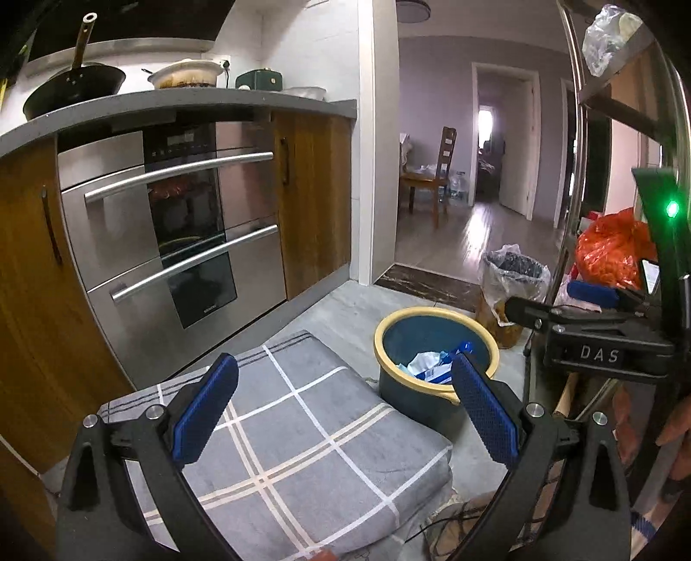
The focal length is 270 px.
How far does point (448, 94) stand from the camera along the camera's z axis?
8.675ft

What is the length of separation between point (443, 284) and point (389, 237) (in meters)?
0.358

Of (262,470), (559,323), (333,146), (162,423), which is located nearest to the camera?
(162,423)

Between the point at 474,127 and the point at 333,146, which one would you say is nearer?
the point at 333,146

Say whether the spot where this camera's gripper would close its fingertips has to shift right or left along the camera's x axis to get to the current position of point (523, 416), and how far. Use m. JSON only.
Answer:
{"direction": "right", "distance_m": 0.060}

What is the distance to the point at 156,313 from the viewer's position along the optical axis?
1.678ft

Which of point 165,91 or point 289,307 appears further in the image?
point 289,307

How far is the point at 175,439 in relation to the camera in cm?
6.0

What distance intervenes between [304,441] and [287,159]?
2.432 feet

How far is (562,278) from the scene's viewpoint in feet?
1.983

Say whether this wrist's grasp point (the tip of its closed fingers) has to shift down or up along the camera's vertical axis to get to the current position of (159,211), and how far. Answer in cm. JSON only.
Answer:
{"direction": "up", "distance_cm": 18.8}

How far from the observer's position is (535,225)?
8.336 ft

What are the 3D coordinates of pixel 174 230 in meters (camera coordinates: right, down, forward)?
(-0.379, -0.118, 0.507)

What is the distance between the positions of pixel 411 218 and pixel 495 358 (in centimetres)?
209.1

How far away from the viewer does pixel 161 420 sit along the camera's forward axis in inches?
2.47

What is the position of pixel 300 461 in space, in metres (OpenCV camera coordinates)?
(-0.059, 0.255, 0.315)

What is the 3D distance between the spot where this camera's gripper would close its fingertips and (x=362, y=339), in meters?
0.791

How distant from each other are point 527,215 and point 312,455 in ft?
12.068

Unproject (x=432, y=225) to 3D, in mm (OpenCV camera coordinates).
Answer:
(788, -495, 2185)

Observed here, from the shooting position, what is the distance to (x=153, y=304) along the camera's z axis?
50.0cm

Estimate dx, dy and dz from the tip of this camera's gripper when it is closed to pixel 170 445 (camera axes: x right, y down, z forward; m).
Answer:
(-0.053, 0.015, -0.073)

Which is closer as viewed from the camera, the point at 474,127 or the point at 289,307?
the point at 289,307

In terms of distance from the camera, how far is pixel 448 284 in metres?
1.249

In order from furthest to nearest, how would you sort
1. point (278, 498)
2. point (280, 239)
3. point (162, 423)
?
point (280, 239), point (278, 498), point (162, 423)

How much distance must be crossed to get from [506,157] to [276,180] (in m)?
3.864

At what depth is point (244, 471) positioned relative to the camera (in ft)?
0.955

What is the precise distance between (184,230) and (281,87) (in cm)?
92.2
